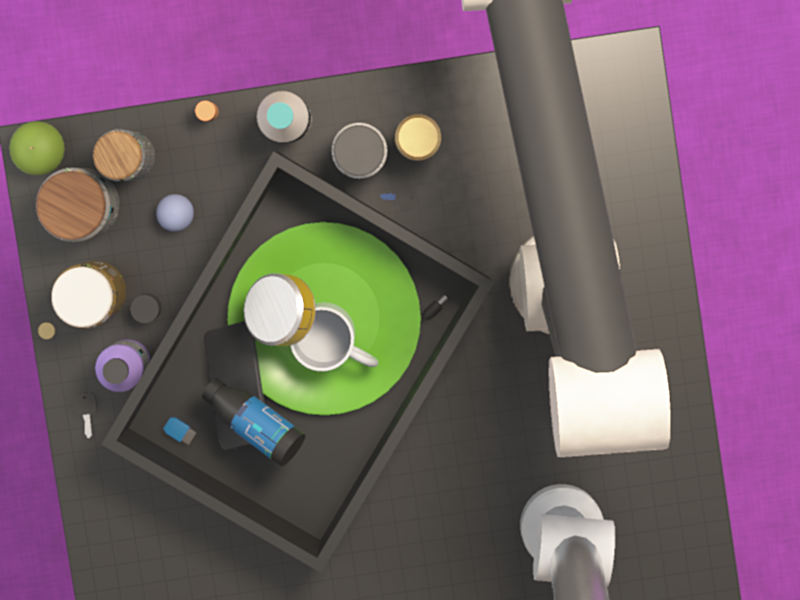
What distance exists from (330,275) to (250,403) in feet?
0.65

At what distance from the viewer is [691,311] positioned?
8.208 feet

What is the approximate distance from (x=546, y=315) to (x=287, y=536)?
41.9cm

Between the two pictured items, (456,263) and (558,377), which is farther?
(456,263)

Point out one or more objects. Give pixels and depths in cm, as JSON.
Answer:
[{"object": "cylinder", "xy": [206, 111], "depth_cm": 243.2}, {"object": "jar", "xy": [88, 294], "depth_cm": 237.5}]

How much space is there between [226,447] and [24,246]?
352mm

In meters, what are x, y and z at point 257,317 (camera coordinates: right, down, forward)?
(-0.168, 0.021, 2.395)

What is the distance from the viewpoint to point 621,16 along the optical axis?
3.39 metres

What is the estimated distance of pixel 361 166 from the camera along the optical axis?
236.7 cm

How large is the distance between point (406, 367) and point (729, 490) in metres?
1.13

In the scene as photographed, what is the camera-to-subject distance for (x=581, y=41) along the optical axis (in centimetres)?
247.9

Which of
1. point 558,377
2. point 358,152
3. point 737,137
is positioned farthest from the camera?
point 737,137

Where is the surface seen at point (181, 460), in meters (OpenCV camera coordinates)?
(-0.269, 0.198, 2.497)

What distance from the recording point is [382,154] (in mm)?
2366

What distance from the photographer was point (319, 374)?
2.50m

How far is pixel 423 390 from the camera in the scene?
2.38 metres

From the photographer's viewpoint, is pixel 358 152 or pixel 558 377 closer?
pixel 558 377

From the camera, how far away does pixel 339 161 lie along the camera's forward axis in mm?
2366
